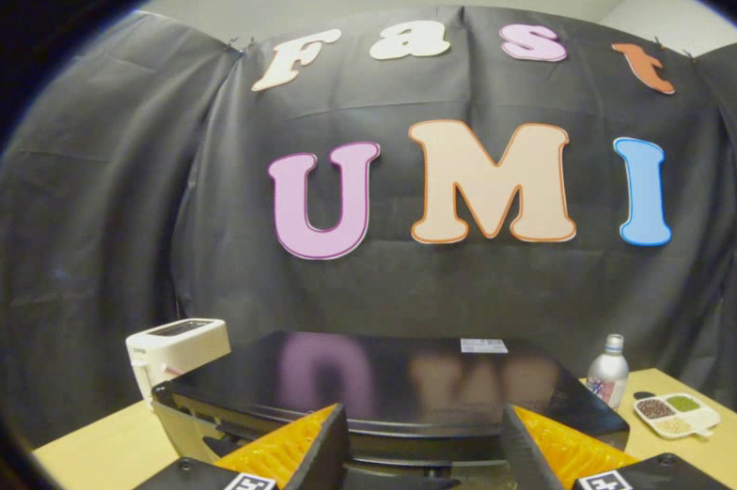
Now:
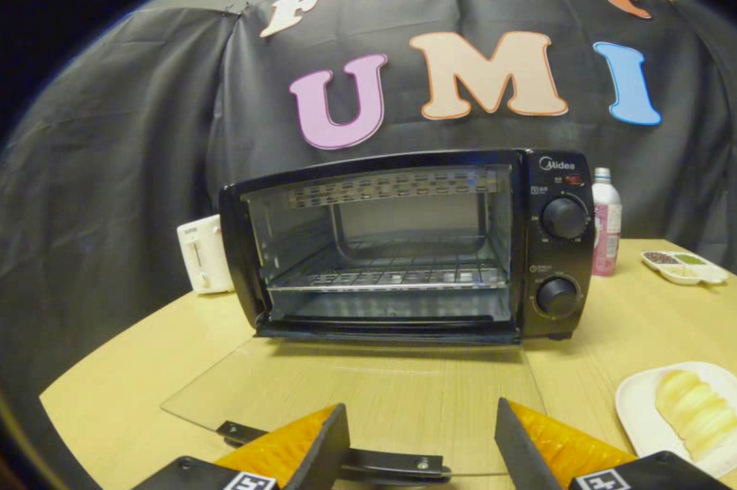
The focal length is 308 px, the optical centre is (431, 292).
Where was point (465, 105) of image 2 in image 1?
[463, 227]
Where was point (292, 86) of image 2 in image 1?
[272, 168]
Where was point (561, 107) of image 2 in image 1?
[569, 230]
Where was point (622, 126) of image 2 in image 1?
[630, 250]
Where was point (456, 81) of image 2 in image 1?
[455, 192]
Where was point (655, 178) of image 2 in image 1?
[655, 309]
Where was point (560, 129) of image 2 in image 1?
[564, 257]
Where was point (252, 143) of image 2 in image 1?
[222, 229]
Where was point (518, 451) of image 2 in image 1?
on the gripper
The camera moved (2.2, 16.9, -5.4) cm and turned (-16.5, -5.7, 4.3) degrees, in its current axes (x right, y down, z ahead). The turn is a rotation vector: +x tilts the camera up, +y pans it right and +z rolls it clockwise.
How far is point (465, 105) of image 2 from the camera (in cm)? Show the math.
In image 1: (463, 227)
Lens distortion: too large to triangulate
Depth by eye ~ 58.0 cm
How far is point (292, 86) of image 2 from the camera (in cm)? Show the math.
In image 1: (272, 168)
Lens distortion: too large to triangulate
Depth by eye ~ 60.2 cm
